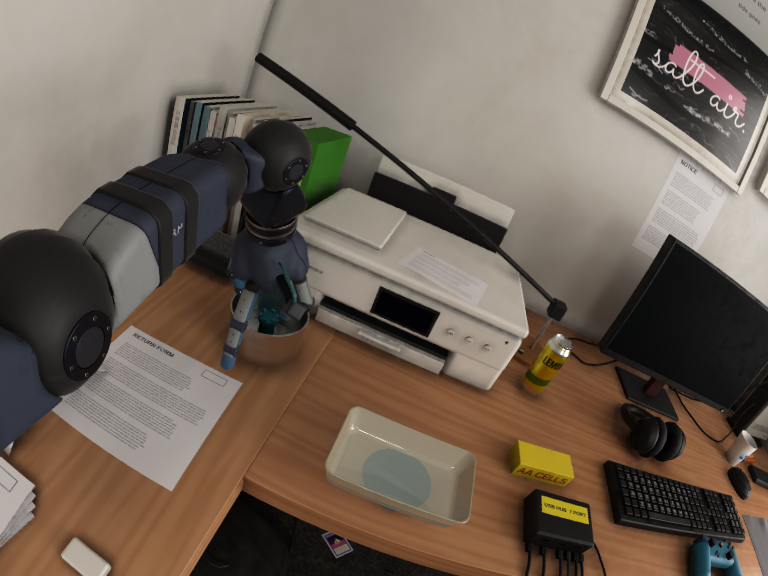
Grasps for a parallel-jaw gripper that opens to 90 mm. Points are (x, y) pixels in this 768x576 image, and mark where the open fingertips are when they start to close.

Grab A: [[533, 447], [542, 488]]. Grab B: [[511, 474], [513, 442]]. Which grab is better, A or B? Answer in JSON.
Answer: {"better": "A", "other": "off_balance"}

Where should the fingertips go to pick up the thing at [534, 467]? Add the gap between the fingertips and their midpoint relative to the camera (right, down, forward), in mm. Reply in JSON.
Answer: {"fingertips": [[513, 441], [530, 485]], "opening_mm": 87, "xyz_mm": [223, 283, 557]}

